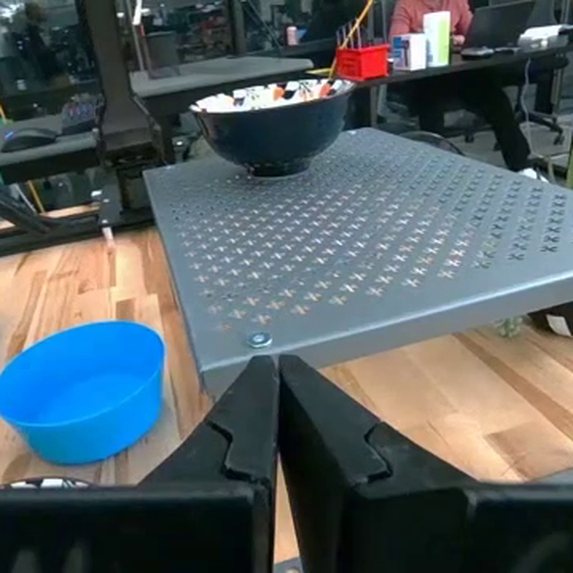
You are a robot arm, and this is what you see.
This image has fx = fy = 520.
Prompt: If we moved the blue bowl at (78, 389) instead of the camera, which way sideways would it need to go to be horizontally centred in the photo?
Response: right

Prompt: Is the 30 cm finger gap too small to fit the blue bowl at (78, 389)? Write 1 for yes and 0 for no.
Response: 0

